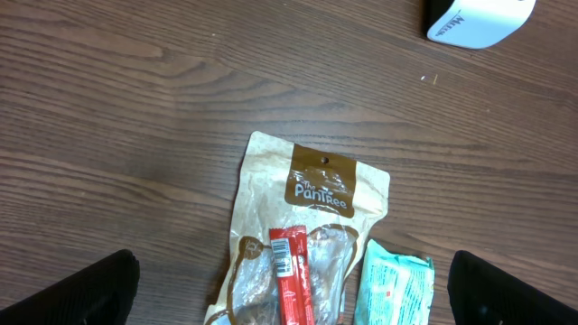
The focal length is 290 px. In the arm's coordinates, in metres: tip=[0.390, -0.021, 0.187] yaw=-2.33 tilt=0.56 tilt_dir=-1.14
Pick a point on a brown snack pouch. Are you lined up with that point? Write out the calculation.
Brown snack pouch: at (308, 188)
Where the gripper would land: (244, 211)
Error right in the picture ≈ 0.058 m
Error up in the picture ≈ 0.022 m
Picture right, in the arm's axes = (cos(yaw), sin(yaw)) = (cos(-2.33), sin(-2.33)) = (-0.688, -0.725)
Picture up, in the arm's axes = (-sin(yaw), cos(yaw)) = (0.725, -0.688)
Move = error right · picture right + error up · picture up = 0.058 · (-0.688, -0.725) + 0.022 · (0.725, -0.688) = (-0.024, -0.057) m
Goal = tip + move = (0.390, -0.021) + (-0.024, -0.057) = (0.366, -0.078) m
Length of the move = √((-0.024)² + (-0.057)²) = 0.062 m
Lined up (within 0.02 m)? 0.062 ≥ 0.02, so no
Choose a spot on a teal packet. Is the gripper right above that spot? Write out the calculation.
Teal packet: at (396, 288)
Where the gripper would land: (244, 211)
Error right in the picture ≈ 0.149 m
Error up in the picture ≈ -0.076 m
Picture right, in the arm's axes = (cos(yaw), sin(yaw)) = (cos(-2.33), sin(-2.33)) = (-0.688, -0.725)
Picture up, in the arm's axes = (-sin(yaw), cos(yaw)) = (0.725, -0.688)
Move = error right · picture right + error up · picture up = 0.149 · (-0.688, -0.725) + (-0.076) · (0.725, -0.688) = (-0.158, -0.056) m
Goal = tip + move = (0.390, -0.021) + (-0.158, -0.056) = (0.232, -0.077) m
Length of the move = √((-0.158)² + (-0.056)²) = 0.168 m
Lined up (within 0.02 m)? 0.168 ≥ 0.02, so no
